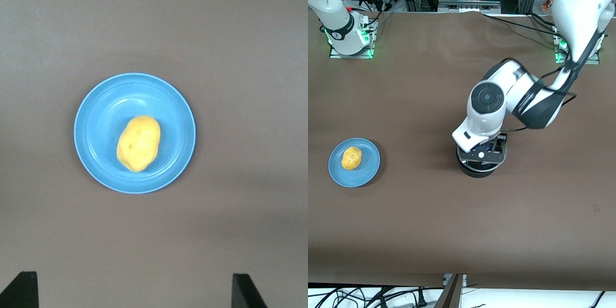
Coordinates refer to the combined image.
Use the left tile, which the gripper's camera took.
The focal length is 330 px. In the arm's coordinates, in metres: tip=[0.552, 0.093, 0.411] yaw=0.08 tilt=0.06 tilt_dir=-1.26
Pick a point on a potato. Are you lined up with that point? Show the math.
Potato: at (139, 142)
Going straight down, the gripper lands at: (147, 158)
Error right in the picture ~ -0.012 m
Error up in the picture ~ 0.025 m
Picture right, in the arm's axes = (cos(yaw), sin(yaw)) = (cos(0.08), sin(0.08)) = (0.997, 0.080)
Picture up, in the arm's axes = (-sin(yaw), cos(yaw)) = (-0.080, 0.997)
Move = error right * picture right + error up * picture up = -0.012 * (0.997, 0.080) + 0.025 * (-0.080, 0.997) = (-0.014, 0.024) m
Goal = tip + move = (0.552, 0.093) + (-0.014, 0.024) = (0.538, 0.117) m
Distance to move = sqrt((-0.014)**2 + 0.024**2) = 0.028 m
Lined up (within 0.02 m)? 0.028 >= 0.02, so no
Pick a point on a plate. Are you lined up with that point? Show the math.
Plate: at (92, 138)
Going straight down, the gripper lands at: (147, 158)
Error right in the picture ~ -0.092 m
Error up in the picture ~ 0.028 m
Picture right, in the arm's axes = (cos(yaw), sin(yaw)) = (cos(0.08), sin(0.08)) = (0.997, 0.080)
Picture up, in the arm's axes = (-sin(yaw), cos(yaw)) = (-0.080, 0.997)
Move = error right * picture right + error up * picture up = -0.092 * (0.997, 0.080) + 0.028 * (-0.080, 0.997) = (-0.094, 0.021) m
Goal = tip + move = (0.552, 0.093) + (-0.094, 0.021) = (0.458, 0.114) m
Distance to move = sqrt((-0.094)**2 + 0.021**2) = 0.096 m
Lined up (within 0.02 m)? 0.096 >= 0.02, so no
